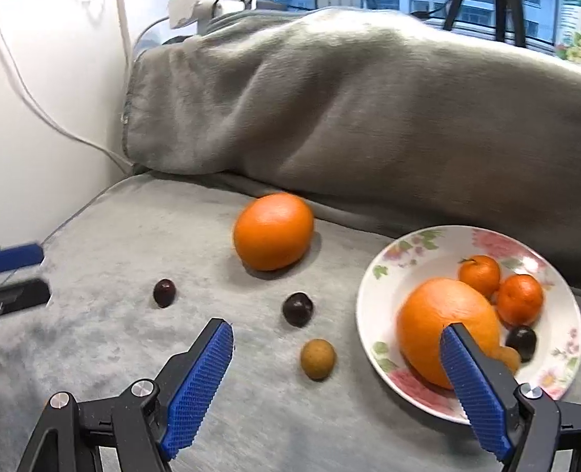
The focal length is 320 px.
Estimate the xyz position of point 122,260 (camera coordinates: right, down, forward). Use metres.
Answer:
(-0.191, 0.026, 0.320)

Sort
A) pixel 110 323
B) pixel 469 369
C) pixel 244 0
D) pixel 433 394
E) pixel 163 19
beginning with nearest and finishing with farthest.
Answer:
pixel 469 369 < pixel 433 394 < pixel 110 323 < pixel 244 0 < pixel 163 19

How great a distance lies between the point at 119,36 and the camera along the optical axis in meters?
0.376

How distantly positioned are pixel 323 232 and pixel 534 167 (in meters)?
0.206

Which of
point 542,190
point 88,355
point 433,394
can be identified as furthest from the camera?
point 88,355

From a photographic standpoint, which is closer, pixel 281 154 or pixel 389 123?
pixel 389 123

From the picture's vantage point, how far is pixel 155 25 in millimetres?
407

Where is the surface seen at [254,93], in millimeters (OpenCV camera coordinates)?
(-39, -138, 285)

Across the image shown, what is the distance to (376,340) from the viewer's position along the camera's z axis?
191mm

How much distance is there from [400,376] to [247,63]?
0.296m

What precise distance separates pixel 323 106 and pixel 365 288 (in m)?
0.167

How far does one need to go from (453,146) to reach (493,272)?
103mm

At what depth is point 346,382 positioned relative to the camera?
19.4 centimetres

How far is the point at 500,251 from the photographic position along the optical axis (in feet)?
0.760

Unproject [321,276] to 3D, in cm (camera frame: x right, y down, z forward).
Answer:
(2.6, 3.5, 27.1)

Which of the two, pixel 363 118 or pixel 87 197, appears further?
pixel 87 197

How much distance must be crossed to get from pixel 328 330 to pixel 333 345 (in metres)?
0.014

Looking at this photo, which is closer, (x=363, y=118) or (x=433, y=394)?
(x=433, y=394)

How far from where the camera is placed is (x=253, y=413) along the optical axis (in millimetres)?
184

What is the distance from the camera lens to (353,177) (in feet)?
0.942

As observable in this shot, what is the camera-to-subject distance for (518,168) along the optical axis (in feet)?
0.633

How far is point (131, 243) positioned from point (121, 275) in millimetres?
52

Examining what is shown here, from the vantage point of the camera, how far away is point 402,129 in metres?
0.228
